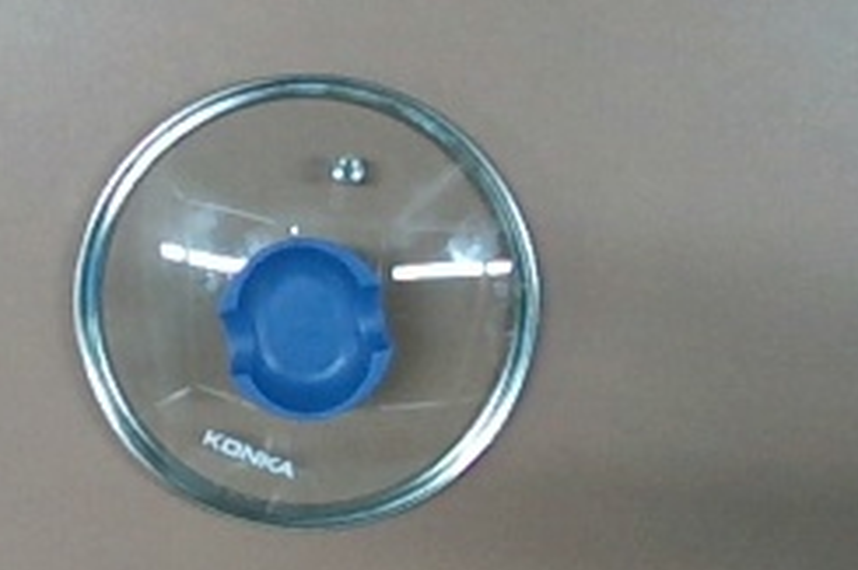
(1) Width across the blue knob at (306,333), please.
Solution: 0.05 meters
